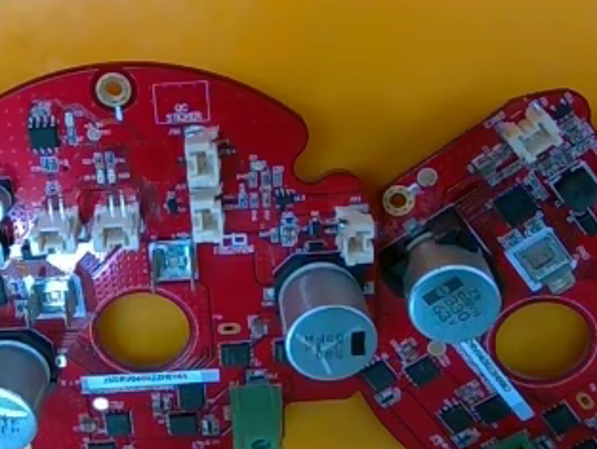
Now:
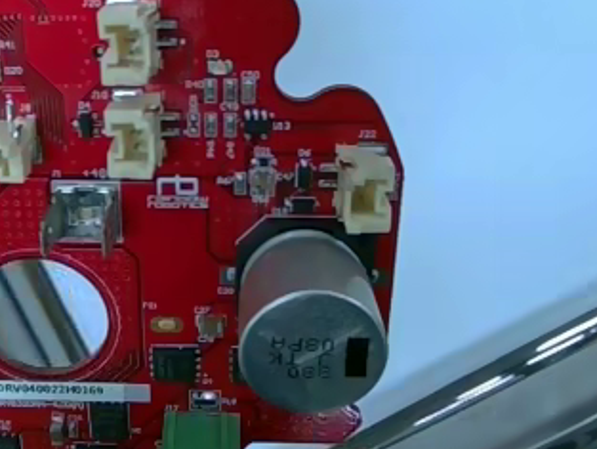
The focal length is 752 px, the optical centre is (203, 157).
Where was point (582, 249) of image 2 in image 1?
out of view
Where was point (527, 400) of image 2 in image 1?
out of view
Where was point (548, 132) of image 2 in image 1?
out of view
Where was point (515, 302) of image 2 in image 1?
out of view
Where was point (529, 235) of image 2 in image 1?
out of view
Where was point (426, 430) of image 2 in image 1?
out of view
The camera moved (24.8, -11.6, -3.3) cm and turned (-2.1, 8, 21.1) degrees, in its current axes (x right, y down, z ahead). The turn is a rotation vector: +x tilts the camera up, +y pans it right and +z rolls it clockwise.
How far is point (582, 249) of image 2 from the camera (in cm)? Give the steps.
Match in image 1: out of view, so can't triangulate
Estimated depth: about 24.7 cm
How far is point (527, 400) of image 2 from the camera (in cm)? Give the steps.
Match in image 1: out of view, so can't triangulate
Estimated depth: about 23.9 cm
